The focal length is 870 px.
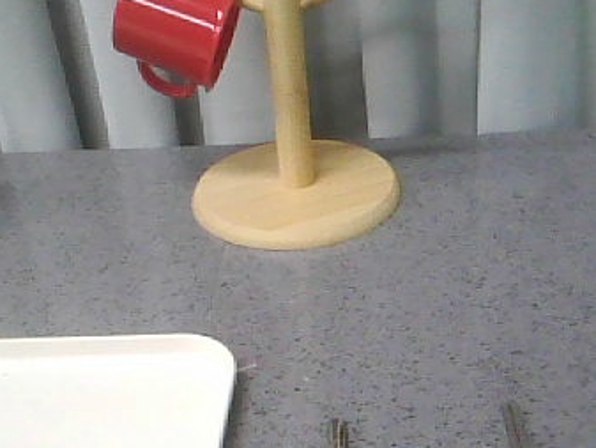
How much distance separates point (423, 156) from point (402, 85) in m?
0.062

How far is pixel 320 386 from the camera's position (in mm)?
450

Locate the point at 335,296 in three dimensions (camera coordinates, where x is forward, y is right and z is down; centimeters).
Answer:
(52.1, 2.2, 4.4)

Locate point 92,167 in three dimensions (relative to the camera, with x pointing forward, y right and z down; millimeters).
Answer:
(704, -163, -44)

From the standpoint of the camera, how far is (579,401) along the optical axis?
1.394ft

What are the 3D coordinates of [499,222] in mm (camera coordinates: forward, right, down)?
(582, 136, -1)

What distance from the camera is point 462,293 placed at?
0.514 metres

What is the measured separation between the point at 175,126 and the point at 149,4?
0.208 metres

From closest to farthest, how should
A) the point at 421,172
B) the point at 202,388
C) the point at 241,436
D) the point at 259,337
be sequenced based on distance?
the point at 241,436
the point at 202,388
the point at 259,337
the point at 421,172

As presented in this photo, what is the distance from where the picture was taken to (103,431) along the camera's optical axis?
0.433 metres

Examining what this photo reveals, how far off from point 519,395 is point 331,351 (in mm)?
104

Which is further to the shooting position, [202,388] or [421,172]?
[421,172]

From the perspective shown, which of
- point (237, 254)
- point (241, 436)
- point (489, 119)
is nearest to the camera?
point (241, 436)

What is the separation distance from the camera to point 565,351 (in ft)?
1.508

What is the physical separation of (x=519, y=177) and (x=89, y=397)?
1.139ft

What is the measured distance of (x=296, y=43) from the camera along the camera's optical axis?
57.0 cm

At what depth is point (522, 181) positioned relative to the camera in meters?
0.628

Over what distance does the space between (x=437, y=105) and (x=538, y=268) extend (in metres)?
0.224

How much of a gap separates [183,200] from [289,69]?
131 mm

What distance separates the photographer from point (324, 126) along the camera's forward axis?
2.398ft

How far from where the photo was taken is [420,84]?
2.278 ft

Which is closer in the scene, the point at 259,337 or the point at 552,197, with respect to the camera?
the point at 259,337

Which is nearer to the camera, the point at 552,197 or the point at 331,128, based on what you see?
the point at 552,197
